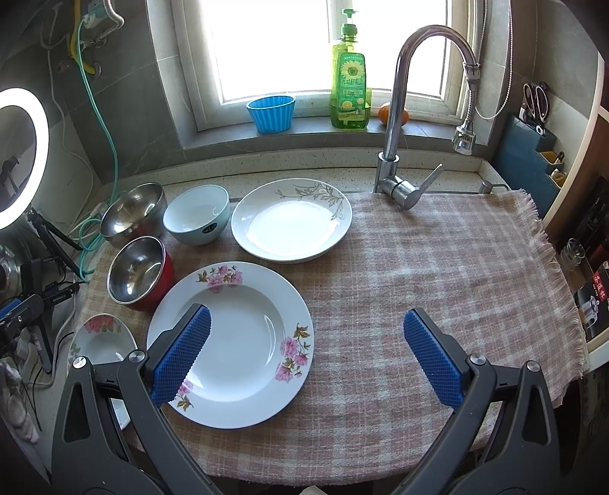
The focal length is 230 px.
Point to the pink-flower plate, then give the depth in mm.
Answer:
(244,339), 247 mm

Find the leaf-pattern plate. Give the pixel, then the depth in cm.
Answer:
(291, 221), 37.4 cm

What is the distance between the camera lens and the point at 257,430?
0.600 ft

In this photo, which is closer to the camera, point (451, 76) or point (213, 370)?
point (213, 370)

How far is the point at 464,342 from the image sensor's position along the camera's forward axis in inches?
8.98

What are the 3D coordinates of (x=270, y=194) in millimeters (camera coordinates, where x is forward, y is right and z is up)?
(403, -60, 82)

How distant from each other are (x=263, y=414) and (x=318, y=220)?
0.932ft

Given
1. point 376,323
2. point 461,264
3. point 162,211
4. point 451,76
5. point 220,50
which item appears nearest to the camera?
point 376,323

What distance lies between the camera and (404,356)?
229 mm

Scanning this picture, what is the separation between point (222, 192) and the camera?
13.77 inches

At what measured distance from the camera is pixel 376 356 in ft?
0.769

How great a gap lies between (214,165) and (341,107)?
32.0 cm

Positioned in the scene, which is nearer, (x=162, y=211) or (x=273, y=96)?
(x=162, y=211)

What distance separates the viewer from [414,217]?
0.367 metres

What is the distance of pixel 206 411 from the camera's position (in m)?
0.178

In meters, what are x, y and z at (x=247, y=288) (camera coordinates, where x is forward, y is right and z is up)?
(0.278, -0.071, -0.058)

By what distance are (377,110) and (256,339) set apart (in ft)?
1.923

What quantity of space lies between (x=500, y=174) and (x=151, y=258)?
30.85 inches

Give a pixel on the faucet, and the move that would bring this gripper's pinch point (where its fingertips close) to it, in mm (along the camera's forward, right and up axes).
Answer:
(388, 168), offset (239, 139, 159)

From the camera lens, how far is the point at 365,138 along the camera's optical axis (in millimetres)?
485
